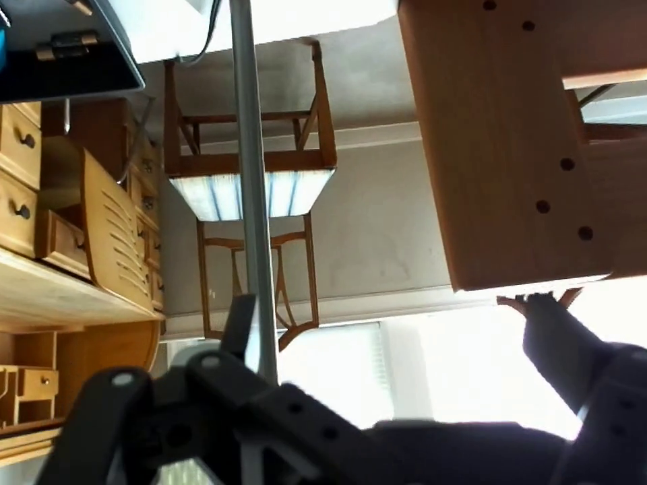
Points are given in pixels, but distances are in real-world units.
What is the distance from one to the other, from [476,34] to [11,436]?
1537 mm

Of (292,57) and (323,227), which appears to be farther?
(323,227)

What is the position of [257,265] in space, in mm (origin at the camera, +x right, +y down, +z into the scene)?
(-41, 14, 302)

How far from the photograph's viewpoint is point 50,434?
1.441m

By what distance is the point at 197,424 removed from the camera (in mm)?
113

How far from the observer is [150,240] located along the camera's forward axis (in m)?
1.697

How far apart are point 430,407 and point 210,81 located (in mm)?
1315

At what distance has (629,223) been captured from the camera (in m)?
0.444

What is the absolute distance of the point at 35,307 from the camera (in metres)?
1.267

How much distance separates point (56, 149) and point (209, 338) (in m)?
0.787

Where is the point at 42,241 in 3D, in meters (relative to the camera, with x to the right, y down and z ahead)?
(-0.584, -0.002, 0.999)

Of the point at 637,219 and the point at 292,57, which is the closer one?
the point at 637,219

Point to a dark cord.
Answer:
[211, 30]

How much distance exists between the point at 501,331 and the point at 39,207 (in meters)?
1.457

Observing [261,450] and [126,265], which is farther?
[126,265]

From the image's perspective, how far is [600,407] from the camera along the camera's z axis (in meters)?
0.094

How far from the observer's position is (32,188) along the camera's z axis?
3.310ft

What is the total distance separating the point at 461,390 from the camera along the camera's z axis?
1668 millimetres
